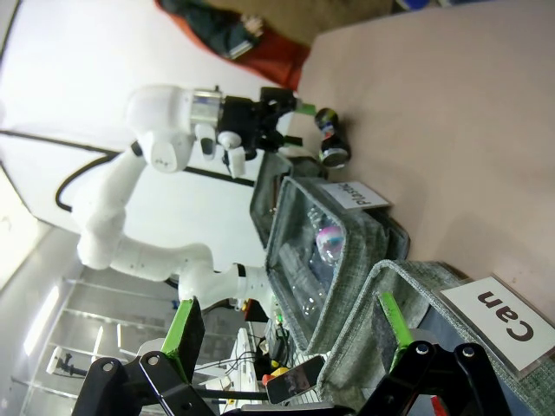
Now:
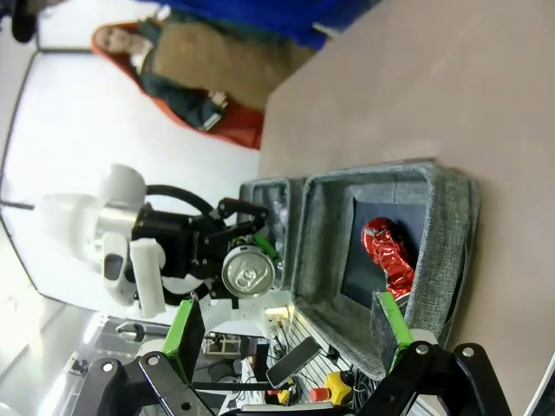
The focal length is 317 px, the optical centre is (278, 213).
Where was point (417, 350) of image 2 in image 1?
on the gripper
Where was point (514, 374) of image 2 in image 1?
out of view
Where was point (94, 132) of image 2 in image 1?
[98, 50]
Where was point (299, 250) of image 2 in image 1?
[342, 341]
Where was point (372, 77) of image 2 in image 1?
[516, 117]
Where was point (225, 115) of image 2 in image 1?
[258, 45]
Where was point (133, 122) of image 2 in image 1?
[146, 41]
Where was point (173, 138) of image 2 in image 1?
[192, 63]
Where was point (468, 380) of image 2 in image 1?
on the gripper
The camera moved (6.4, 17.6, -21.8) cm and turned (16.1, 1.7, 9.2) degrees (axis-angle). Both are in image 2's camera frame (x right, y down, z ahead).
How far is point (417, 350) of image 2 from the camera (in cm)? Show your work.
Same point in image 1: it moves with the camera, so can't triangulate
Depth: about 9.9 cm
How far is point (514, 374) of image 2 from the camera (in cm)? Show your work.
Same point in image 1: out of view, so can't triangulate
Depth: about 20.1 cm
